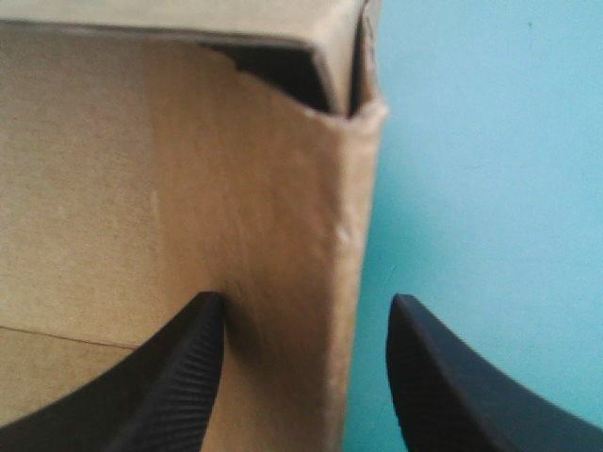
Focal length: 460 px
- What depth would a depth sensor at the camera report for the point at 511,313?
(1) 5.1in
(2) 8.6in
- 2
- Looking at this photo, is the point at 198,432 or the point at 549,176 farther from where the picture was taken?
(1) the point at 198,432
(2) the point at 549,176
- 2
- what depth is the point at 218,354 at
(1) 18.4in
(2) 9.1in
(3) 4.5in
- 3
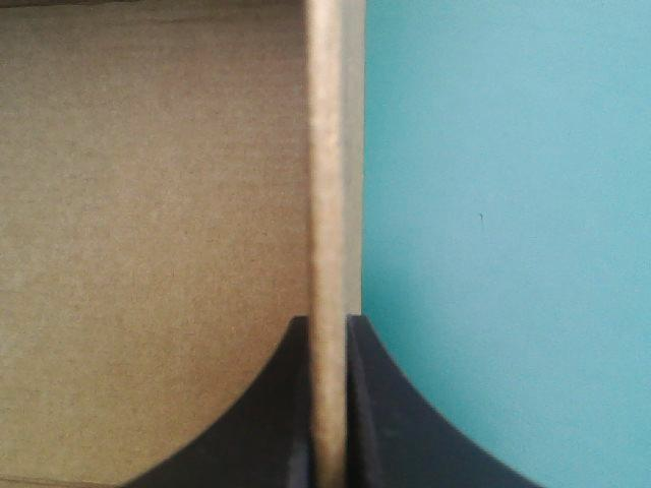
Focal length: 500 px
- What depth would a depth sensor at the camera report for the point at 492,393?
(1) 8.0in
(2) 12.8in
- 2
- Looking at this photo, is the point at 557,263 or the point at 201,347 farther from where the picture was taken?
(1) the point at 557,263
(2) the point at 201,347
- 1
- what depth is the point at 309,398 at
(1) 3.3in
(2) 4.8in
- 1
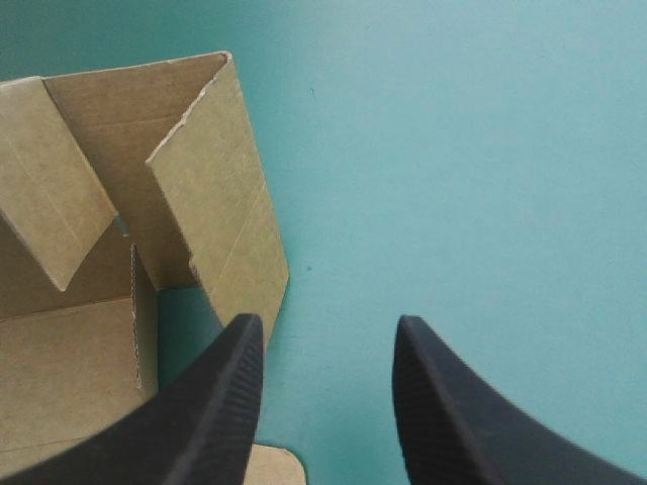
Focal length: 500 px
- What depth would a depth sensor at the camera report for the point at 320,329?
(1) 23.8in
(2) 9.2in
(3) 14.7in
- 3
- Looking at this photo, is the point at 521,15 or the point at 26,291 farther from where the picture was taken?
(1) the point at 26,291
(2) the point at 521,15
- 2
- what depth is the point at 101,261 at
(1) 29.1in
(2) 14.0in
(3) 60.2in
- 2
